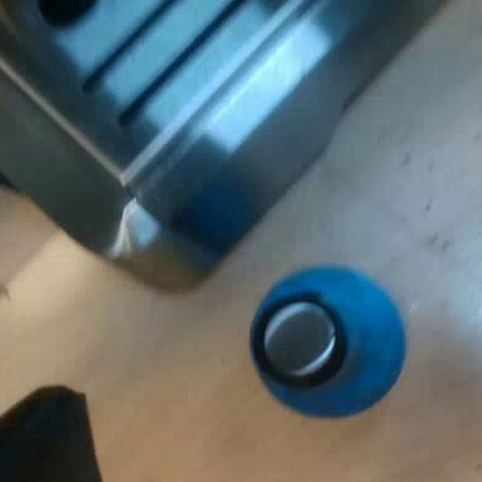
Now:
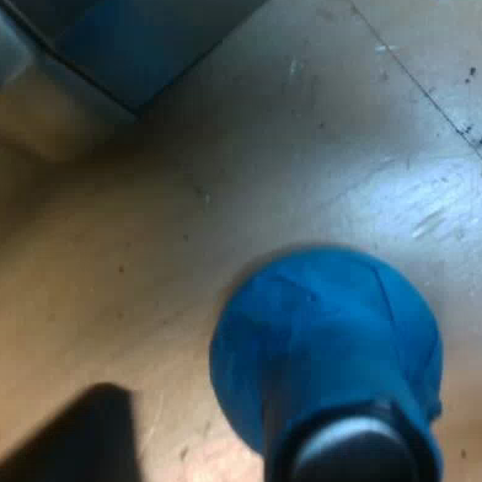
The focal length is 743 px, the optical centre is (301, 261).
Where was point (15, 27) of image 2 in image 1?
[149, 216]
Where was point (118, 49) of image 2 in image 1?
[204, 223]
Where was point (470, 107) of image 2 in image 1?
[430, 230]
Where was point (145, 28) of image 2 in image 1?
[217, 210]
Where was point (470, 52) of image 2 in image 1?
[424, 196]
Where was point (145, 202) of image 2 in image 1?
[234, 318]
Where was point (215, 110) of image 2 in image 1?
[270, 255]
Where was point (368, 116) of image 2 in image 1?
[365, 244]
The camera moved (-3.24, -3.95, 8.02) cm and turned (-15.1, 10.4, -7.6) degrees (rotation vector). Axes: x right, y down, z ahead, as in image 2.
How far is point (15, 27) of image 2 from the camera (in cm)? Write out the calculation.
Same point in image 1: (149, 216)
Lens distortion: small
With the camera's turn undone = (149, 216) rotated by (15.1, -10.4, 7.6) degrees = (10, -30)
Shift in y = -30 − 27 = -57 px
Pixels from centre = -30 − 261 = -291 px
Depth = (focal length × move down − pixels from centre × move ahead) ÷ shift = (743 × (-3.95) − (-291) × 8.02) ÷ (-57) = (-2934.85 − (-2333.82)) ÷ (-57) = -601.03 ÷ (-57) = 10.5 cm
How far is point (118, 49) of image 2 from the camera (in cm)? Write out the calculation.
Same point in image 1: (204, 223)
Lens distortion: small
With the camera's turn undone = (204, 223) rotated by (15.1, -10.4, 7.6) degrees = (73, -11)
Shift in y = -11 − 49 = -60 px
Pixels from centre = -11 − 261 = -272 px
Depth = (focal length × move down − pixels from centre × move ahead) ÷ shift = (743 × (-3.95) − (-272) × 8.02) ÷ (-60) = (-2934.85 − (-2181.44)) ÷ (-60) = -753.41 ÷ (-60) = 12.6 cm
